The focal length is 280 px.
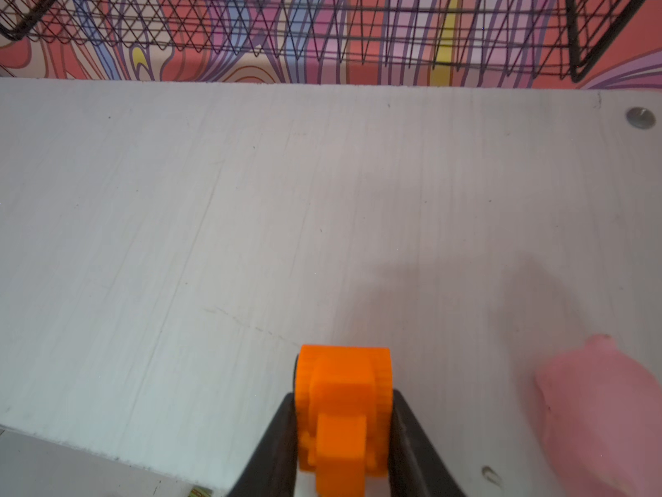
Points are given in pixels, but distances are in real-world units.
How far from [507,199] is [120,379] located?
7.73 inches

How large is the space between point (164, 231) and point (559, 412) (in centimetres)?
18.5

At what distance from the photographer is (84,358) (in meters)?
0.134

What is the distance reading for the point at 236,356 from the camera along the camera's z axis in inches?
4.86

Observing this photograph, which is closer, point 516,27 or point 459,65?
point 516,27

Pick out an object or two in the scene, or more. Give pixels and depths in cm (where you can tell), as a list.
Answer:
- top shelf board (214, 194): 16.1 cm
- wire basket (300, 38)
- orange car (344, 370): 7.7 cm

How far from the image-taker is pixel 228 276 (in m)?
0.140

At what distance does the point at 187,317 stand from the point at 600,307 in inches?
7.04

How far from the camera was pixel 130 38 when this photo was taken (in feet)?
1.339

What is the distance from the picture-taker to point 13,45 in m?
0.460

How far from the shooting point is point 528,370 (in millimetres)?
103

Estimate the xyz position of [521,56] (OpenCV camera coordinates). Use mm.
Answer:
(220, -205, 312)

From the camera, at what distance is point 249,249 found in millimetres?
144

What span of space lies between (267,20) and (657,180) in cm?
39.4

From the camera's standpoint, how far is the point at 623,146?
0.136 metres

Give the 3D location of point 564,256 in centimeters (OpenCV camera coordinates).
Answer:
(10.3, 0.3, 11.9)

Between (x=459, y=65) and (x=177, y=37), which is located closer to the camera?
(x=459, y=65)

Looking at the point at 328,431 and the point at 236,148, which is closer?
the point at 328,431
